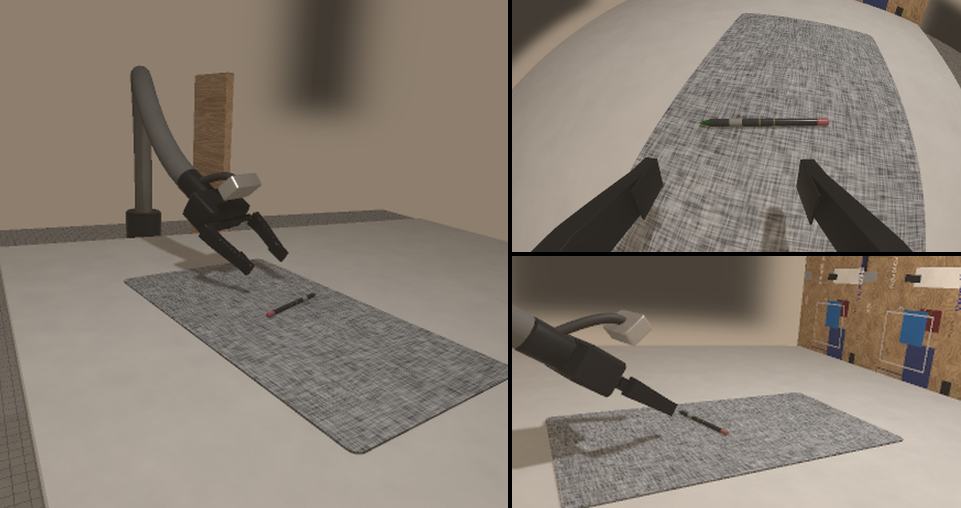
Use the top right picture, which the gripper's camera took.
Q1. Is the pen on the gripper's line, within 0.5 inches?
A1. No

